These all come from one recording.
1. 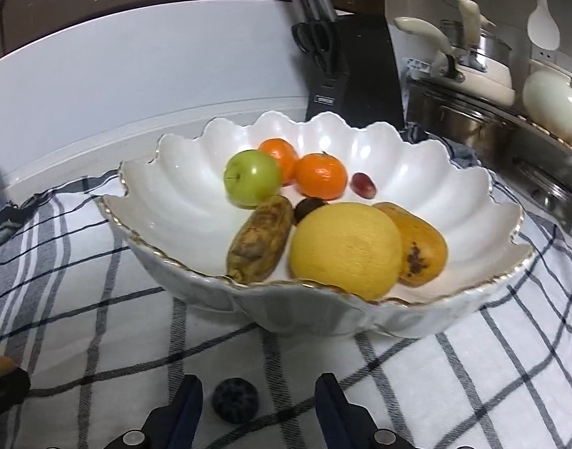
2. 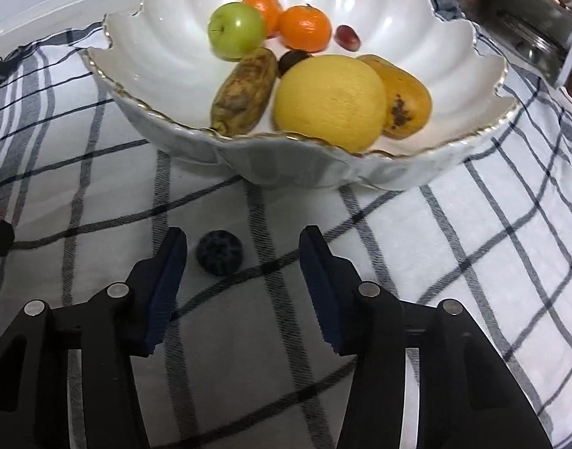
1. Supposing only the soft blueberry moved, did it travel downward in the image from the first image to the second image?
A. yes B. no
B. no
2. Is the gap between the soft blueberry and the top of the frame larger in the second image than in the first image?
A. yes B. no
B. no
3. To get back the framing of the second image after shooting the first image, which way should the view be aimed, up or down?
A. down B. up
A. down
